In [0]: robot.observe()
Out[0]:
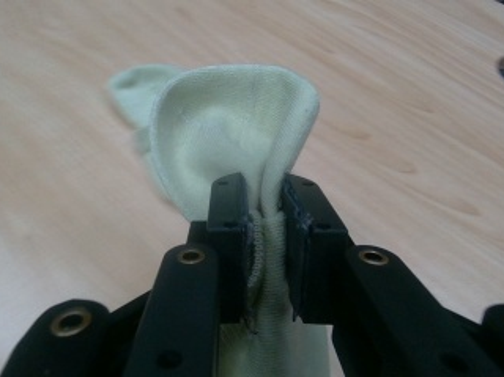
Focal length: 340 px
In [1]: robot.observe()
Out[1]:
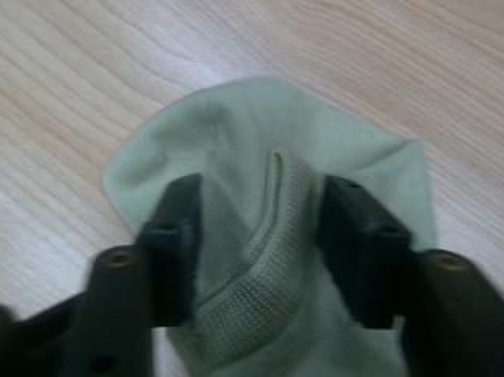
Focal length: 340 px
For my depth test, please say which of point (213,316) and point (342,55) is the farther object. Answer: point (342,55)
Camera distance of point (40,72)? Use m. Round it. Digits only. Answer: 0.12
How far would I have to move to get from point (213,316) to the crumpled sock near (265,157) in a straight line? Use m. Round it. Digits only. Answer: 0.04
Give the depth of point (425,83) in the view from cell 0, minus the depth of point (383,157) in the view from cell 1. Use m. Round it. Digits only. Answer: 0.20
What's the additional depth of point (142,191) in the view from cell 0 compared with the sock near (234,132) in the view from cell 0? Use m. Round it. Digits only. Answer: 0.13
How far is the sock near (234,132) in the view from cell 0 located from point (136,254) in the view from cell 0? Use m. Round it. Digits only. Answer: 0.14
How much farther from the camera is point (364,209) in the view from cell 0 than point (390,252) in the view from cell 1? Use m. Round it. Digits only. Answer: 0.17
